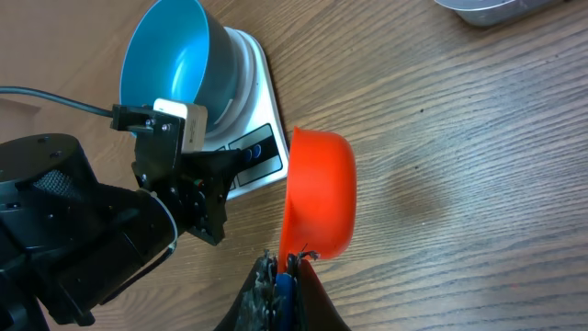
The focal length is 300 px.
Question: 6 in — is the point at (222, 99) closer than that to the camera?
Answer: No

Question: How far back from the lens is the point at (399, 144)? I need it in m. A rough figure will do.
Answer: It's about 0.28 m away.

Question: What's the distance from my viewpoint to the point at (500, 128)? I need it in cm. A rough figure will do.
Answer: It's about 23 cm away.

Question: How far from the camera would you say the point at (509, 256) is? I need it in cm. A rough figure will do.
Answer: 22 cm.

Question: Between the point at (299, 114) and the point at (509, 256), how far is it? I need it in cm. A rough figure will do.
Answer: Best guess: 23 cm.

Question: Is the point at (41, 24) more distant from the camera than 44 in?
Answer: No

